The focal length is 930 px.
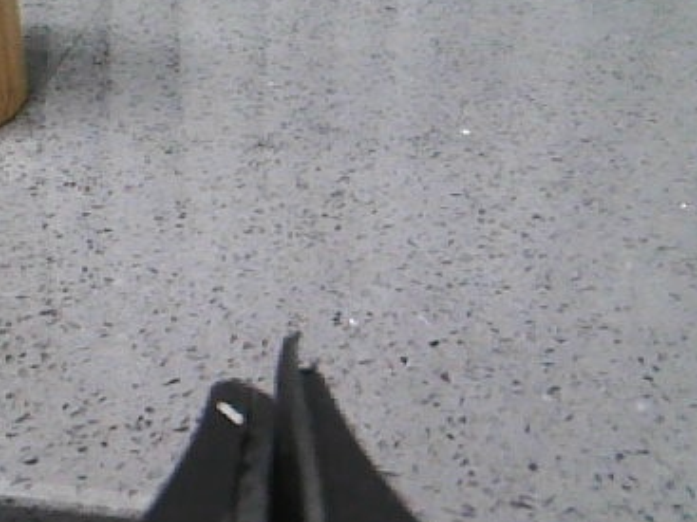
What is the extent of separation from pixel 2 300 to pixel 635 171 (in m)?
0.191

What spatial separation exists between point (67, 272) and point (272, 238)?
56mm

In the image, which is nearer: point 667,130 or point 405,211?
point 405,211

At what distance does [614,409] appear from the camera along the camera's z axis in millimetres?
212

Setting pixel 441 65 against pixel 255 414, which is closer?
pixel 255 414

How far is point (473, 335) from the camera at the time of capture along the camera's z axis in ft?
0.750

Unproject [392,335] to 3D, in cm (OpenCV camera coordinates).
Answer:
(1.0, 1.7, 22.6)

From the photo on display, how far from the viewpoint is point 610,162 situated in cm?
30.2

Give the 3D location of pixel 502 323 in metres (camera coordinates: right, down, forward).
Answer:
(0.037, 0.015, 0.233)

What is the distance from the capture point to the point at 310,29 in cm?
38.0

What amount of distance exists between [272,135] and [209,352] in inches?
4.22

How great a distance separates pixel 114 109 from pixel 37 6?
106mm

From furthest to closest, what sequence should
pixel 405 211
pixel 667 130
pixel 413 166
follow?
pixel 667 130, pixel 413 166, pixel 405 211

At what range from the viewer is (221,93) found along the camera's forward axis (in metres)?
0.326

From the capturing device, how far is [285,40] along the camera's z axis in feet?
1.204

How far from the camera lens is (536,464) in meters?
0.197

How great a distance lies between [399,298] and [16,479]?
0.332 ft

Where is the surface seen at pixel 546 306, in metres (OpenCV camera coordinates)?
(0.048, 0.011, 0.240)

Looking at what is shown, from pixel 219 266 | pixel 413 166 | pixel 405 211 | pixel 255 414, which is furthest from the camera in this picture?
pixel 413 166

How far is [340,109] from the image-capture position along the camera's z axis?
0.322 meters

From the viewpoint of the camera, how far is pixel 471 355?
0.729 ft

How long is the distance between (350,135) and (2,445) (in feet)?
0.522

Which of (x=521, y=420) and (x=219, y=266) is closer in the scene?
(x=521, y=420)
